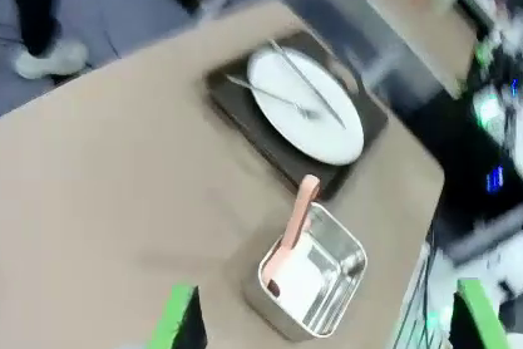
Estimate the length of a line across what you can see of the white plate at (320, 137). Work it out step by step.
Actual size ≈ 26.7 cm
Edges: (254, 53), (358, 157)
Apparent size = sqrt((358 - 254)^2 + (157 - 53)^2) = 147 px
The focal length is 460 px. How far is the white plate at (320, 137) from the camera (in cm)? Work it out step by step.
Distance from the camera = focal length * actual size / apparent size = 460 * 26.7 / 147 = 83.6 cm
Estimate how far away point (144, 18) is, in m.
1.99
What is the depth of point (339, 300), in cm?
60.7
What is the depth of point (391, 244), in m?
0.80
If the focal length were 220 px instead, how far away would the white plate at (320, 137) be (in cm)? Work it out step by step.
Distance from the camera = focal length * actual size / apparent size = 220 * 26.7 / 147 = 40.0 cm
